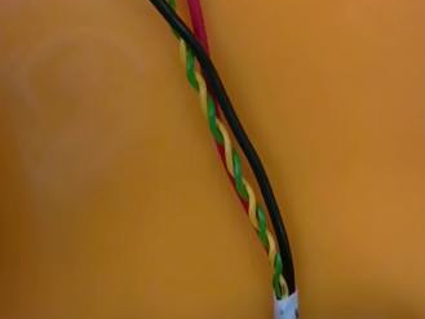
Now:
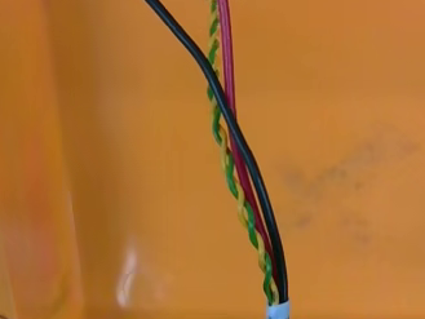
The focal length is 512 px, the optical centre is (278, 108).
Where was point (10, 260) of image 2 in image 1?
out of view
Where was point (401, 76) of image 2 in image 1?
out of view
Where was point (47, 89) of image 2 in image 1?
out of view
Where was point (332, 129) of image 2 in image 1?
out of view
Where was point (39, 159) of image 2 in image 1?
out of view
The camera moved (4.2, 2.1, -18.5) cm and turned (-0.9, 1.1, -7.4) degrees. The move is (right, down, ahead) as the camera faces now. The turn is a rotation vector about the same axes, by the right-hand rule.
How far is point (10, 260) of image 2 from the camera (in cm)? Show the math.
Same point in image 1: out of view, so can't triangulate
Estimated depth ≈ 24.1 cm
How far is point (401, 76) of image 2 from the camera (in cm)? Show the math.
Same point in image 1: out of view, so can't triangulate
Estimated depth ≈ 27.3 cm
